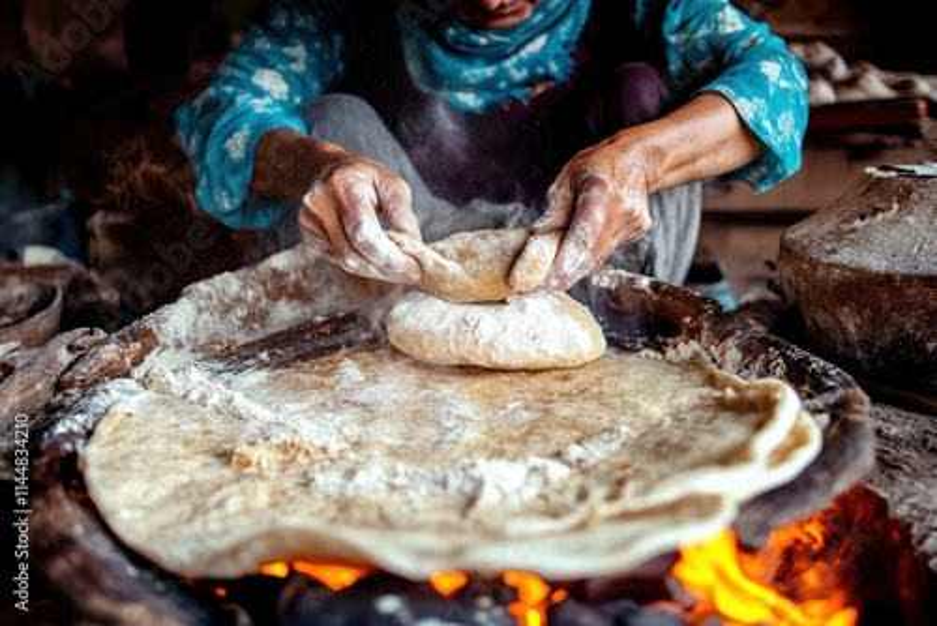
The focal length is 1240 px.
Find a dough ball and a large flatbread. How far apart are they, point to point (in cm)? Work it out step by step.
Dough ball: at (495, 332), depth ≈ 107.5 cm
Large flatbread: at (437, 463), depth ≈ 91.6 cm
Offset across the image ≈ 10.5 cm
Depth offset = 107.5 - 91.6 = 15.9 cm
Distance = √(offset across the image² + depth offset²) = √(10.5² + 15.9²) = 19.1 cm
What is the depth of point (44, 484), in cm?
86.9
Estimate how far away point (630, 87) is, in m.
1.366
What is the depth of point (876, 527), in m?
0.961
